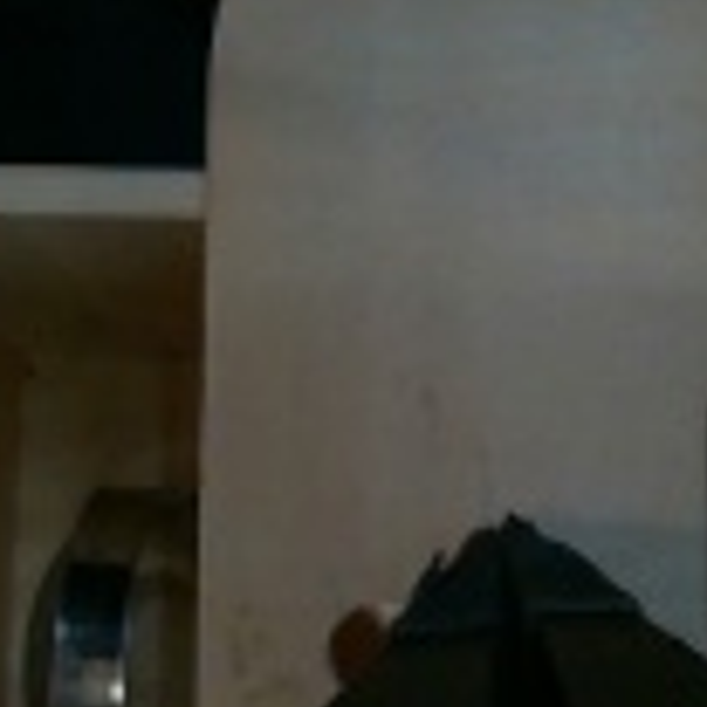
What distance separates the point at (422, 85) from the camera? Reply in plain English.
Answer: It's about 14.2cm away.
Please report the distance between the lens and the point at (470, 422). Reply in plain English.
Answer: About 13.6cm.
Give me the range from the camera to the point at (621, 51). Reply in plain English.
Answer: It's 14.1cm away.
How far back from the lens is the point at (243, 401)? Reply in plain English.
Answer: About 13.9cm from the camera.
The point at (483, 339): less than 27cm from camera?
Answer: yes
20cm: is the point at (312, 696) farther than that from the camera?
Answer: no
